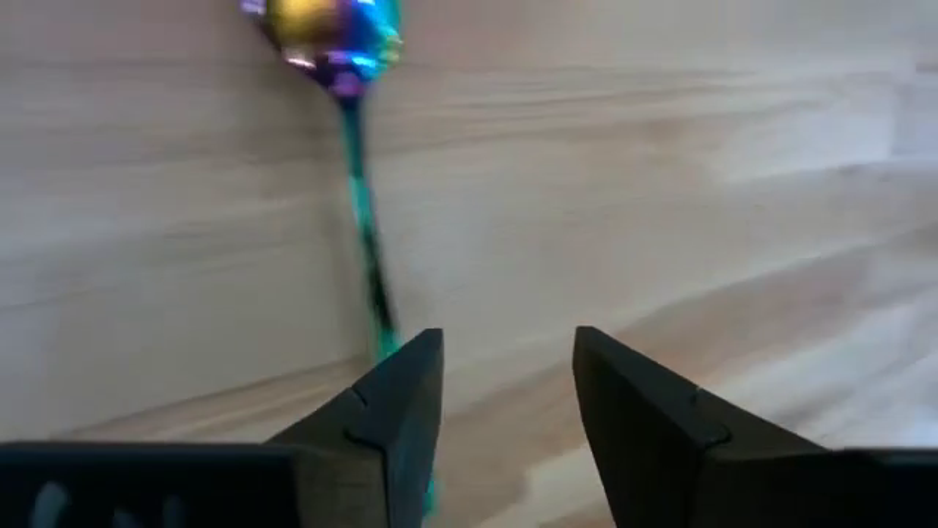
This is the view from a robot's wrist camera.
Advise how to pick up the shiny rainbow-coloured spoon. Grasp it across its thin handle, with a firm grip because the polished metal may slip.
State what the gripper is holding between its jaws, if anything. Nothing
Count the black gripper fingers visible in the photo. Two
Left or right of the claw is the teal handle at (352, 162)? Left.
